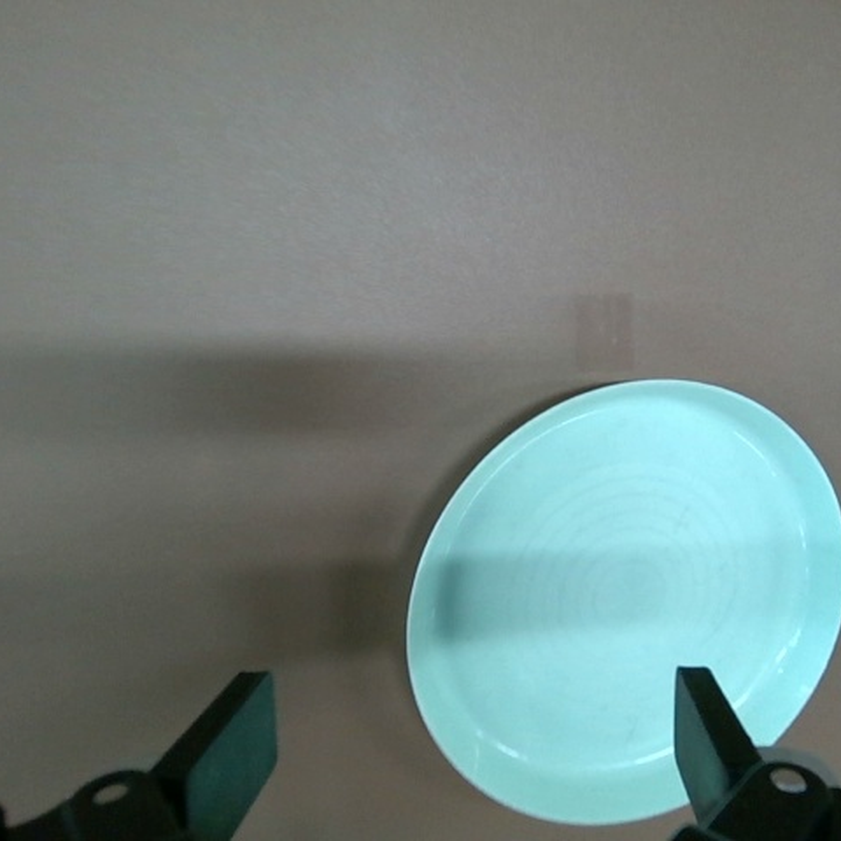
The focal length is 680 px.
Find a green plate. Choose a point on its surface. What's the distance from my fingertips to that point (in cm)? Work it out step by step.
Where the fingertips would meet: pixel (474, 684), depth ≈ 16.4 cm
Green plate: pixel (629, 594), depth ≈ 27.8 cm
Ahead = object depth - fingertip depth = 27.8 - 16.4 = 11.4 cm
Right of the fingertips ≈ 5.6 cm
Down from the fingertips ≈ 0.6 cm
Total distance = √(ahead² + right² + down²) = √(11.4² + 5.6² + 0.6²) = 12.7 cm
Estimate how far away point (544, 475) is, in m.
0.258
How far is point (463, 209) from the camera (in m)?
0.233
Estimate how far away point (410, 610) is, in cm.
24.3
